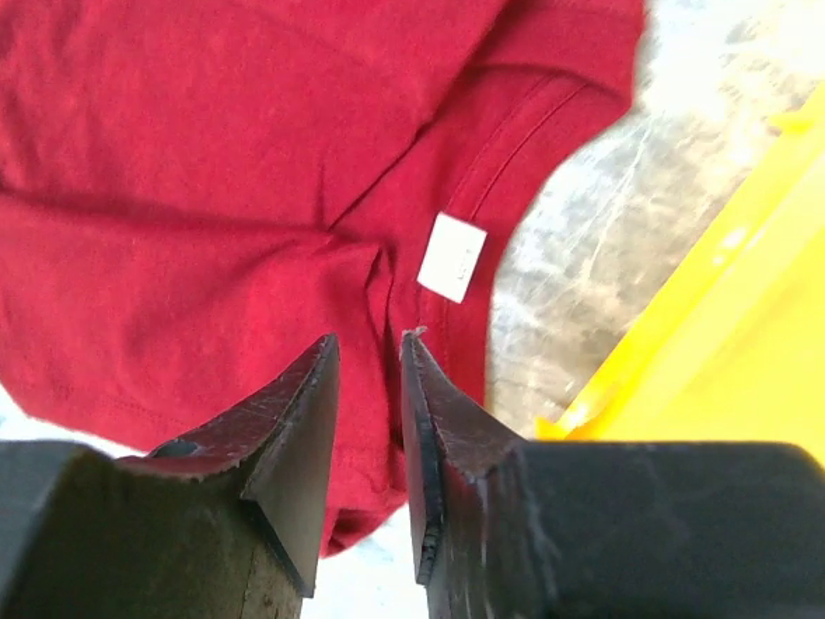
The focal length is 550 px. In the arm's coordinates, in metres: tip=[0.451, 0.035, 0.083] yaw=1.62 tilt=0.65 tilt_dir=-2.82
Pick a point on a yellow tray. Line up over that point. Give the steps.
Yellow tray: at (751, 332)
Going straight down, the gripper lands at: (408, 290)
Gap right in the picture: about 0.122 m
Gap up in the picture: about -0.012 m
Picture right, in the arm's axes = (cos(yaw), sin(yaw)) = (cos(1.62), sin(1.62)) = (-0.049, 0.999)
Picture up, in the arm's axes = (-sin(yaw), cos(yaw)) = (-0.999, -0.049)
Move = gap right * picture right + gap up * picture up = 0.122 * (-0.049, 0.999) + (-0.012) * (-0.999, -0.049) = (0.006, 0.122) m
Goal = tip + move = (0.451, 0.035) + (0.006, 0.122) = (0.457, 0.157) m
Distance to move = sqrt(0.006^2 + 0.122^2) = 0.122 m
Lined up to begin with (within 0.02 m)? 0.122 >= 0.02, so no
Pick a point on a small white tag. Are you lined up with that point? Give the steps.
Small white tag: at (455, 241)
Going straight down, the gripper lands at: (408, 290)
Gap right in the picture: about 0.018 m
Gap up in the picture: about 0.019 m
Picture right, in the arm's axes = (cos(yaw), sin(yaw)) = (cos(1.62), sin(1.62)) = (-0.049, 0.999)
Picture up, in the arm's axes = (-sin(yaw), cos(yaw)) = (-0.999, -0.049)
Move = gap right * picture right + gap up * picture up = 0.018 * (-0.049, 0.999) + 0.019 * (-0.999, -0.049) = (-0.020, 0.017) m
Goal = tip + move = (0.451, 0.035) + (-0.020, 0.017) = (0.431, 0.052) m
Distance to move = sqrt((-0.020)^2 + 0.017^2) = 0.026 m
Lined up (within 0.02 m)? 0.026 >= 0.02, so no
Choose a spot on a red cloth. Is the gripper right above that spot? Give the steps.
Red cloth: at (200, 150)
Going straight down, the gripper lands at: (408, 290)
Gap right in the picture: about -0.079 m
Gap up in the picture: about 0.051 m
Picture right, in the arm's axes = (cos(yaw), sin(yaw)) = (cos(1.62), sin(1.62)) = (-0.049, 0.999)
Picture up, in the arm's axes = (-sin(yaw), cos(yaw)) = (-0.999, -0.049)
Move = gap right * picture right + gap up * picture up = -0.079 * (-0.049, 0.999) + 0.051 * (-0.999, -0.049) = (-0.047, -0.081) m
Goal = tip + move = (0.451, 0.035) + (-0.047, -0.081) = (0.404, -0.046) m
Distance to move = sqrt((-0.047)^2 + (-0.081)^2) = 0.094 m
Lined up (within 0.02 m)? 0.094 >= 0.02, so no
